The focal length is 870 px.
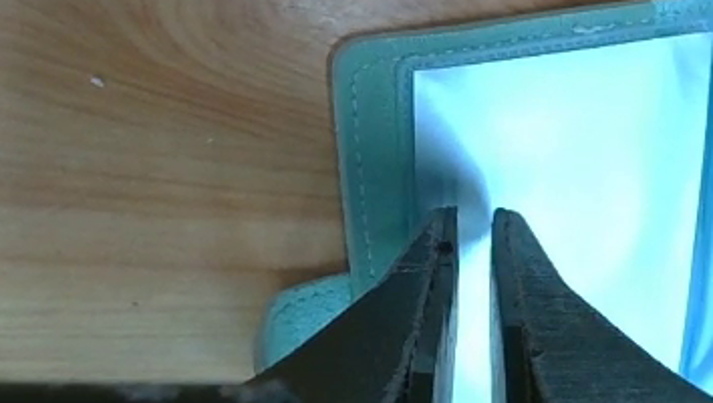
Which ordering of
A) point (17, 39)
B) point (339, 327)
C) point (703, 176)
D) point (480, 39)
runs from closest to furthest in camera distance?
point (339, 327), point (17, 39), point (480, 39), point (703, 176)

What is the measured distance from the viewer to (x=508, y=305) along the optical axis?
0.101m

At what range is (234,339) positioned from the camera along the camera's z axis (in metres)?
0.152

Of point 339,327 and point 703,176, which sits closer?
point 339,327

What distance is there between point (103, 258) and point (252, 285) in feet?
0.078

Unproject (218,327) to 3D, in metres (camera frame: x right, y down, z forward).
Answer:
(-0.022, 0.020, 0.150)

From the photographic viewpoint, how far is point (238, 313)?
0.150 metres

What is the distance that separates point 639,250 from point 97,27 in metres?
0.107

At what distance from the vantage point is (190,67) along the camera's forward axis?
13.0 centimetres

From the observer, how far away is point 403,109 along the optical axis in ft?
0.467

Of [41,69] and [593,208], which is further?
[593,208]

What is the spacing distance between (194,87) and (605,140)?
74 mm

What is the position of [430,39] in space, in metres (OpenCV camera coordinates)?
(0.012, -0.026, 0.139)

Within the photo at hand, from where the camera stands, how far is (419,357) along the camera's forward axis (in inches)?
3.41

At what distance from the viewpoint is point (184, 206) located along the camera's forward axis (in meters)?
0.139

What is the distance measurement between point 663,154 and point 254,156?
0.256 ft

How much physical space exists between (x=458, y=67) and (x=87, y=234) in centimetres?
6.2

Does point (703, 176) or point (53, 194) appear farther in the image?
point (703, 176)

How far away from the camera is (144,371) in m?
0.149

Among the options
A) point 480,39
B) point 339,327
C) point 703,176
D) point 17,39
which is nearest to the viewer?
point 339,327

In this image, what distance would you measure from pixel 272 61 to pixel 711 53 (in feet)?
0.276

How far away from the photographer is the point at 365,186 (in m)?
0.146

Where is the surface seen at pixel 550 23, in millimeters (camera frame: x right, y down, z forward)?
(33, -31, 145)
